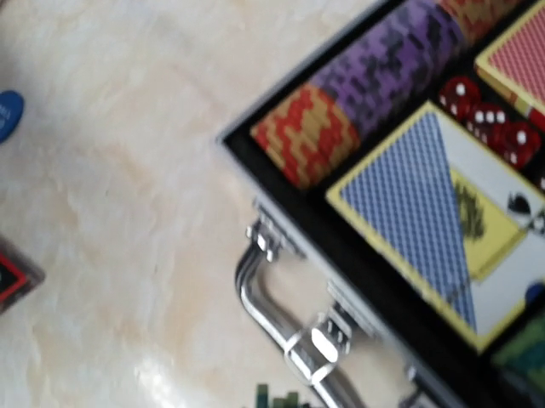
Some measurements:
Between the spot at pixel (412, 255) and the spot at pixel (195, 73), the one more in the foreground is the spot at pixel (412, 255).
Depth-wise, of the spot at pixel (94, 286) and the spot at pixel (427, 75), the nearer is the spot at pixel (427, 75).
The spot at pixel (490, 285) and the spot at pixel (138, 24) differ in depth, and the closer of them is the spot at pixel (490, 285).
